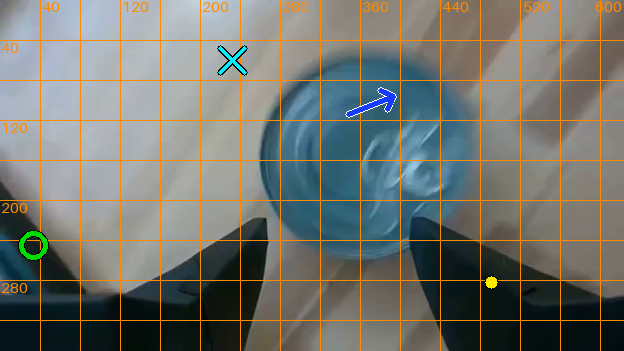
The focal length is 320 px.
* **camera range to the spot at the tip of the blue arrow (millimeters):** 132
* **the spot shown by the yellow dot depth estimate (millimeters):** 66
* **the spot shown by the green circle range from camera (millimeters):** 217
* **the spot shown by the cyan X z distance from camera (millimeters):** 196
